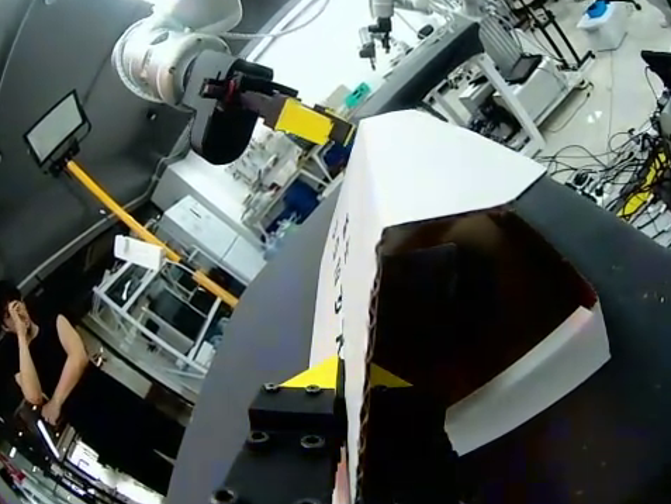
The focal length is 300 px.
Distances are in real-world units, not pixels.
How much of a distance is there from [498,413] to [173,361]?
355.4cm

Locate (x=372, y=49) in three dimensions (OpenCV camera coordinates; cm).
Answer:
(23.9, -140.6, 171.3)

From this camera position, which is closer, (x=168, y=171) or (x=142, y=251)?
(x=142, y=251)

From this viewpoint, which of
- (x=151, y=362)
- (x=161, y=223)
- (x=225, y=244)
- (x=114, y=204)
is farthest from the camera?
(x=225, y=244)

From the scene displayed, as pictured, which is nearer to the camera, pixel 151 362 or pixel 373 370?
pixel 373 370

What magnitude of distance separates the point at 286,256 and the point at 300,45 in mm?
4654

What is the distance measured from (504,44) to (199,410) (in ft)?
7.161

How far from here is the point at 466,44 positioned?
3.228 feet

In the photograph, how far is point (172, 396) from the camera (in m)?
3.359

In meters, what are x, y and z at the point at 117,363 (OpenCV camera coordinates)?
(-2.545, 1.291, 2.583)

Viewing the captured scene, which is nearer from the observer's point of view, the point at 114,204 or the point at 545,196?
the point at 545,196

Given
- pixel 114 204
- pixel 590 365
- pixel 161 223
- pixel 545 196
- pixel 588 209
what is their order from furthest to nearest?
pixel 161 223 > pixel 114 204 > pixel 545 196 > pixel 588 209 > pixel 590 365

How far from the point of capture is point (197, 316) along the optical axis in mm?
3173

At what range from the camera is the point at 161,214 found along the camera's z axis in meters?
4.671

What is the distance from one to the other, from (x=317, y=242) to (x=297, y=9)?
493.4 cm

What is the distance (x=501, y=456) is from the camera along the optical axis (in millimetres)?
82

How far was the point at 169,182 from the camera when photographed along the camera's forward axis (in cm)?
452.1

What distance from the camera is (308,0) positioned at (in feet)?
11.344

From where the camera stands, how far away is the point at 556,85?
1.144 metres

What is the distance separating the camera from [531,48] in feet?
4.286

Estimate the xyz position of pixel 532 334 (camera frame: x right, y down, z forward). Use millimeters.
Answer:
(87, 37, 107)

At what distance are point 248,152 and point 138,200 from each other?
214.1 centimetres

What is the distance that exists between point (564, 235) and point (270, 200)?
4.744 m
